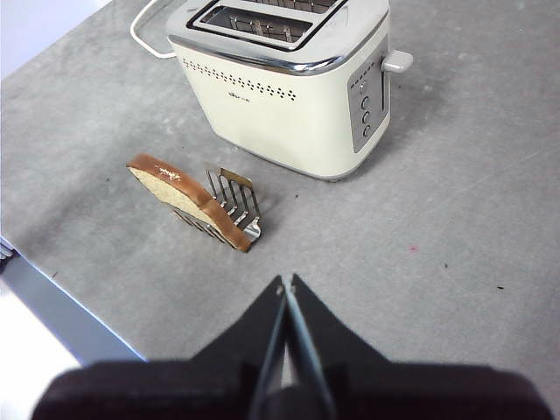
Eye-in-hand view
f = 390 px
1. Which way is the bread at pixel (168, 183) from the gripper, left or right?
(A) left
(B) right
A
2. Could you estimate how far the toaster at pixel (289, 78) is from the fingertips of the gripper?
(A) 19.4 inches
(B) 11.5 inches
B
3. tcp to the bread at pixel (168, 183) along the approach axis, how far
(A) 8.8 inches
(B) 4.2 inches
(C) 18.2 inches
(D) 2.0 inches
A
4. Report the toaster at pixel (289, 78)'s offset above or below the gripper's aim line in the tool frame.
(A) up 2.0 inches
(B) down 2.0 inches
A
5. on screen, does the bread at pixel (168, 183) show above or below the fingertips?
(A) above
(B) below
A
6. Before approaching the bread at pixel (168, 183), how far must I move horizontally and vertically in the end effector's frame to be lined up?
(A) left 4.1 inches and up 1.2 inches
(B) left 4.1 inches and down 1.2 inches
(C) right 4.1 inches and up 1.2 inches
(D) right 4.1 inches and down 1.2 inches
B
